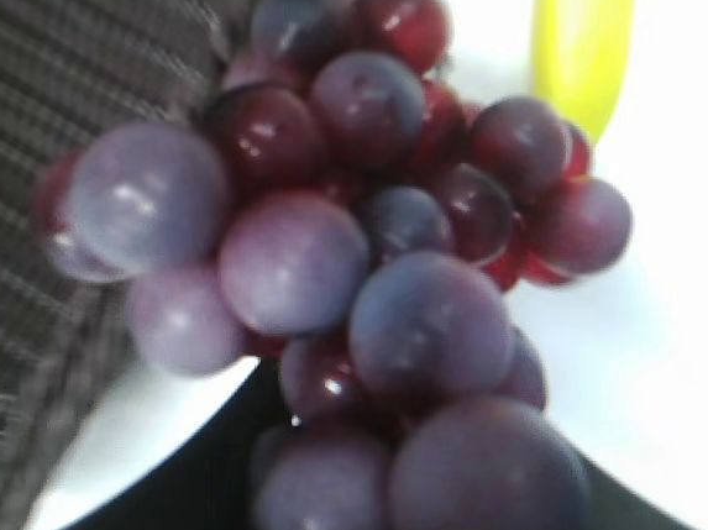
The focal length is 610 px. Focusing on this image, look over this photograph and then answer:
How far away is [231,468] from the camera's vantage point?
0.270 feet

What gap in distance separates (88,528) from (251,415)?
0.031 meters

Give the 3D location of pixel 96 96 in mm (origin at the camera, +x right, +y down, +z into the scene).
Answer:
(-125, -82, 296)

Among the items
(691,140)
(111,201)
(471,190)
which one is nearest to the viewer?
(111,201)

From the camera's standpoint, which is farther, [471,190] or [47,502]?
[47,502]

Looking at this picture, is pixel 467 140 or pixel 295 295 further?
pixel 467 140

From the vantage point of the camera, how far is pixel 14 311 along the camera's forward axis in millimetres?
305

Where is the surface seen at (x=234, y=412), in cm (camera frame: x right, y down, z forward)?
(-1.9, 2.3, 9.7)

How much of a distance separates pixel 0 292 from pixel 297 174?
267 millimetres

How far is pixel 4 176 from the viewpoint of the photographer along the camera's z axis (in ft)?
0.991

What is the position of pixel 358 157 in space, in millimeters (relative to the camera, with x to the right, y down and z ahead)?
(1, -19, 106)

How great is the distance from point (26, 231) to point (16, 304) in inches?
1.43

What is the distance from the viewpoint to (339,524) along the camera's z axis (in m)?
0.071

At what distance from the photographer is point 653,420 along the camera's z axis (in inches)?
11.19

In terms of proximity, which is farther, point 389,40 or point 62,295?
point 62,295

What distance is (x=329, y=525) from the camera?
71 millimetres

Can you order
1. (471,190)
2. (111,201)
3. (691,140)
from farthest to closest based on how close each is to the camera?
(691,140), (471,190), (111,201)

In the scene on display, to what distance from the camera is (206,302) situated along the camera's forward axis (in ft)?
0.293

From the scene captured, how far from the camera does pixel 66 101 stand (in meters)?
0.298

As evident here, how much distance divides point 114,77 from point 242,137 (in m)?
0.236

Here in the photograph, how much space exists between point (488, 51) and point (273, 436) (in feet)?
0.761

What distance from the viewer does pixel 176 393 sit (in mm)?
318
